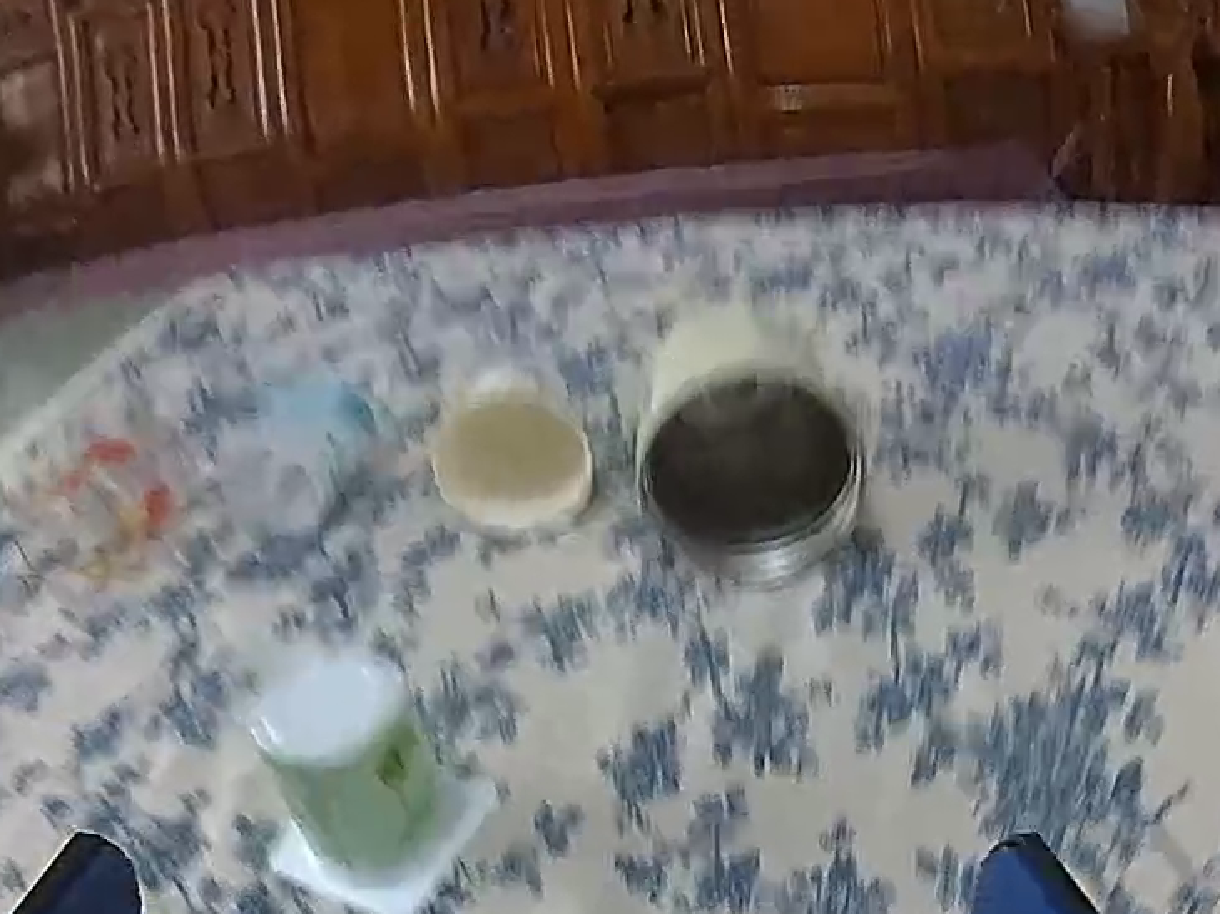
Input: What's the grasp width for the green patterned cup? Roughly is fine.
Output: 47 millimetres
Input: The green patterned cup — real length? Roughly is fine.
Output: 72 millimetres
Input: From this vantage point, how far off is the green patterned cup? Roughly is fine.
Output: 298 millimetres
